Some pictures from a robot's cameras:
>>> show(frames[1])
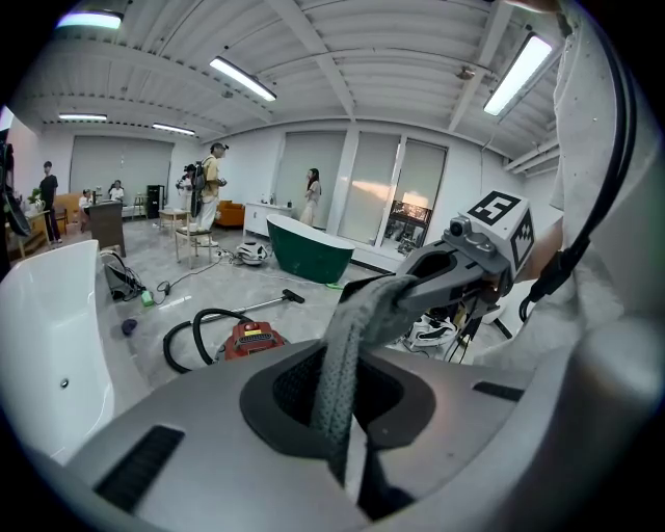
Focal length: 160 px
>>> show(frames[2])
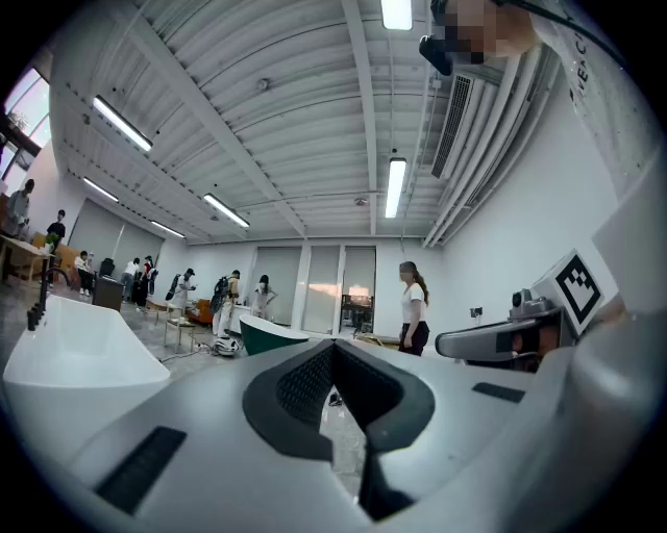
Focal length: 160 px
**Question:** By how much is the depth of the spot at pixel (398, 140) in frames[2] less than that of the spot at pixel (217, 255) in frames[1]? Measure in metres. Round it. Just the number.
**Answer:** 0.5

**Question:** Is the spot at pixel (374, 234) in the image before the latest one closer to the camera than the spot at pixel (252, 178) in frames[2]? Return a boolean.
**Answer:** false

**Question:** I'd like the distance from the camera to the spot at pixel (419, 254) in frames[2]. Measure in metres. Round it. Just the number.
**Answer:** 3.5

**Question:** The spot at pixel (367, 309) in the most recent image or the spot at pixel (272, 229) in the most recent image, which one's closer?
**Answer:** spot at pixel (367, 309) in the most recent image

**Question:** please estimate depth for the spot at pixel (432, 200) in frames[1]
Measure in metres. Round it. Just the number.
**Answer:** 2.5

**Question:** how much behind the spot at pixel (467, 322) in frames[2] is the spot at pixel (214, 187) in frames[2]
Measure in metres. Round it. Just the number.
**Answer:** 0.3

